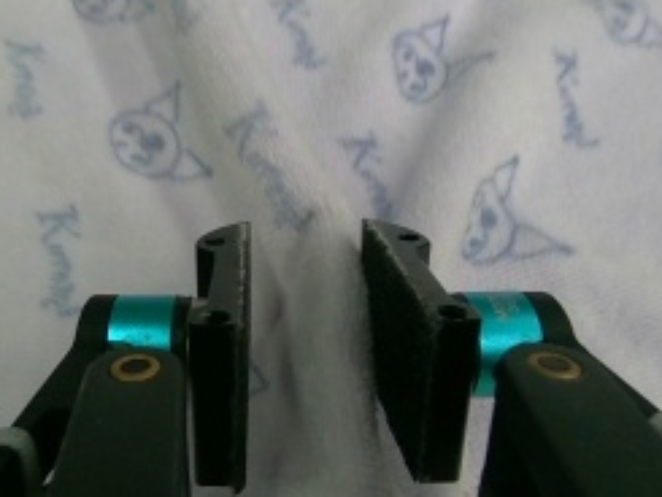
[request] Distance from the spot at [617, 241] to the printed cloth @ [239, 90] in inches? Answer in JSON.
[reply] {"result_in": 3.3}
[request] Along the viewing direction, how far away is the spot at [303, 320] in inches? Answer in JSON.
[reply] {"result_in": 3.9}
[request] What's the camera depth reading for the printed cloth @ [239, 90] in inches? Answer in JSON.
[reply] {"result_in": 4.7}
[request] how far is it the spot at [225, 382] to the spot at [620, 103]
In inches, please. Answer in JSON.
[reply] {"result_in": 5.0}
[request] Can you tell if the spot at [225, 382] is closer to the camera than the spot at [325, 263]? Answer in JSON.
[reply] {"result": true}
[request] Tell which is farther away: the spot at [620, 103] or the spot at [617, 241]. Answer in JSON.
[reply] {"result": "spot at [620, 103]"}
